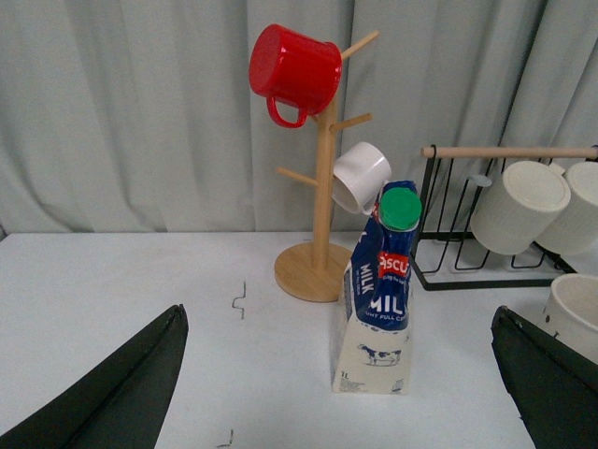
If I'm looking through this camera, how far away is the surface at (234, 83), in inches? 18.4
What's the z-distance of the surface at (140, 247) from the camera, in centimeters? 58.4
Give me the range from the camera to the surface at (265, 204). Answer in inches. 22.6
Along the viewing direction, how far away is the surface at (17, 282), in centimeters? 50.4
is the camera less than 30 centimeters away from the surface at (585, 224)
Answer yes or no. no
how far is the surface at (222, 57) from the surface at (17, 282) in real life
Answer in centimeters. 40.8
